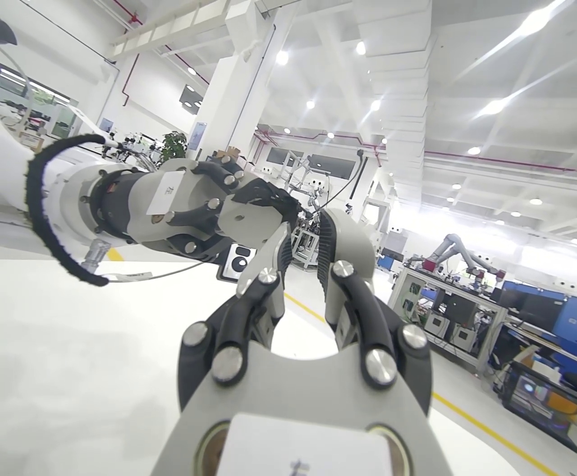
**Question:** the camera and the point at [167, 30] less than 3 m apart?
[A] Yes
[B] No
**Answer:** B

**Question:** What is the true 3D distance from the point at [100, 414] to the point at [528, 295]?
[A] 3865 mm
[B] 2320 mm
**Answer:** A

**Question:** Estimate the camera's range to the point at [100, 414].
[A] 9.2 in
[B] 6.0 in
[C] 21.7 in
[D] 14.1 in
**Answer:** A

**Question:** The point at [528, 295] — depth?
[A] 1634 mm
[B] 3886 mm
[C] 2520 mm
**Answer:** C

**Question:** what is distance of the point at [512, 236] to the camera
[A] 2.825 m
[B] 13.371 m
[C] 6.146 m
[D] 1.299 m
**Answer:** C

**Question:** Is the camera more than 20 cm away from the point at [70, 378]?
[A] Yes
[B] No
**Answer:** A

